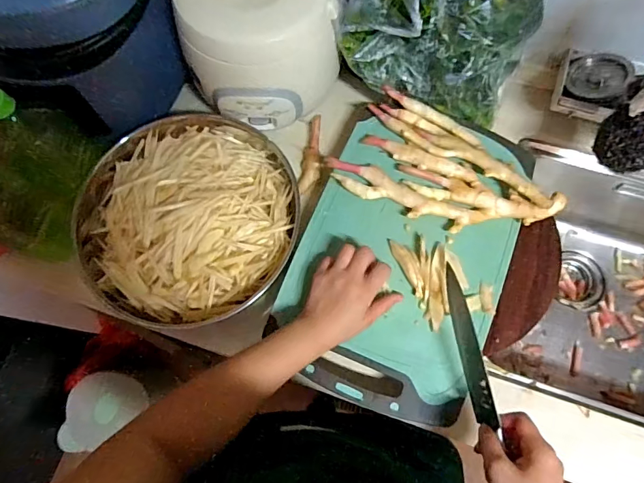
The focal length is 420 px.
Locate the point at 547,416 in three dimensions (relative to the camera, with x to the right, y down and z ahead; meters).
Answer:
(0.300, 0.233, 0.561)

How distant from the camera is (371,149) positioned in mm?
630

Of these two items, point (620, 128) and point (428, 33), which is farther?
point (428, 33)

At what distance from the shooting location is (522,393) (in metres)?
0.57

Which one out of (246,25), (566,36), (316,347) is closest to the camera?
(316,347)

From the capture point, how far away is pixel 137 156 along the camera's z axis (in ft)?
2.00

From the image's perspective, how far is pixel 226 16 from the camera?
0.55 metres

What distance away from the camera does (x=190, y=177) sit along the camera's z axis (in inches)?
23.28

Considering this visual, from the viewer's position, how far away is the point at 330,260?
53.7 centimetres

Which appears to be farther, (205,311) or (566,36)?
(566,36)

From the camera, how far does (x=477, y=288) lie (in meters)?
0.56

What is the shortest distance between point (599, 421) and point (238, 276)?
0.51 meters

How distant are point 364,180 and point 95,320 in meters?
0.85

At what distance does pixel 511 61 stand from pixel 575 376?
0.56m

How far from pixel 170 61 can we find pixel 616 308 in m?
0.90

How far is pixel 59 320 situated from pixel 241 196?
68.0 cm

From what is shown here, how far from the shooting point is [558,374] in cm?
76.3

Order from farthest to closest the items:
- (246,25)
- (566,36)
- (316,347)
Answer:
1. (566,36)
2. (246,25)
3. (316,347)

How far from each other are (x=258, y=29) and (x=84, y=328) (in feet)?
2.81

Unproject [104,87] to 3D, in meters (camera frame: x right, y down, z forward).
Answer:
(-0.295, -0.210, 0.571)

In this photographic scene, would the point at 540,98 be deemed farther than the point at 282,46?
Yes

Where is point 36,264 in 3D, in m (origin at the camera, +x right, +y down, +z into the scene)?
(-0.592, 0.047, 0.873)

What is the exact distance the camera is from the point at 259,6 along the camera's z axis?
1.776ft
